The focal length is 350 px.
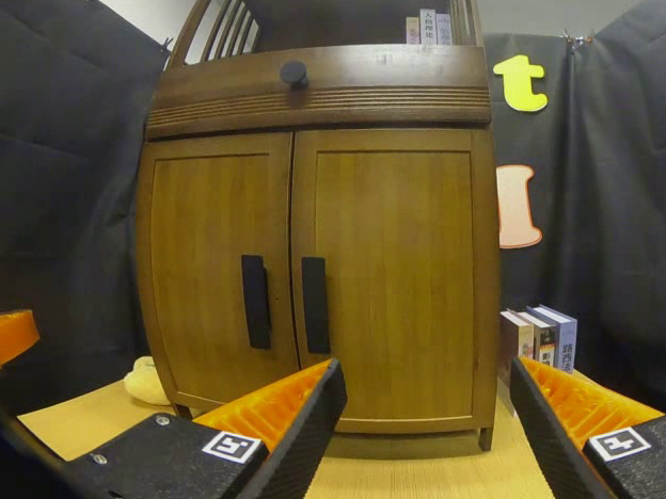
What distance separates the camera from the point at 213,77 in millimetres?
526

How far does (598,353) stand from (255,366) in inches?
38.22

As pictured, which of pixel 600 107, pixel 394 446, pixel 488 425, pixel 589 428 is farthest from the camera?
pixel 600 107

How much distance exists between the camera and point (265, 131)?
0.519 meters

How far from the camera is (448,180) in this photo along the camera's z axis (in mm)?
463

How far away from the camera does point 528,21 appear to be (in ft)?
3.427

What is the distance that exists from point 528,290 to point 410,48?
1005 millimetres

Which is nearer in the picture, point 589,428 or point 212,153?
point 589,428

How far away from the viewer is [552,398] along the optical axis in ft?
0.333

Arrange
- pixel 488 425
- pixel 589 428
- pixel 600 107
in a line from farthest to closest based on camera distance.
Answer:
pixel 600 107 → pixel 488 425 → pixel 589 428

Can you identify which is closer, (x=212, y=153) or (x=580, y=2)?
(x=212, y=153)

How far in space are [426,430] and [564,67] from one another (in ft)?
5.005

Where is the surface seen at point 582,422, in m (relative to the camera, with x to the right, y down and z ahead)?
(0.074, 0.070, 0.077)

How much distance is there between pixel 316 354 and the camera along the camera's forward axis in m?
0.516

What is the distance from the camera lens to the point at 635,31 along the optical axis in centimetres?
55.9

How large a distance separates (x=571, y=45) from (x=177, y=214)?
1.624 meters

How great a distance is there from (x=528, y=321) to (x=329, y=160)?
50.9 cm

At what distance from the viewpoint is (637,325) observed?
632mm

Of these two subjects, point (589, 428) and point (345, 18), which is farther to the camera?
point (345, 18)

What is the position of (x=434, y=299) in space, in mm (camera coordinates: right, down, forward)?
(144, 84, 478)

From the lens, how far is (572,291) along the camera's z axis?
94.8 centimetres

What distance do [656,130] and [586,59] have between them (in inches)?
22.53

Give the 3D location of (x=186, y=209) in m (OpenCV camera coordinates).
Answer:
(-0.250, -0.066, 0.539)
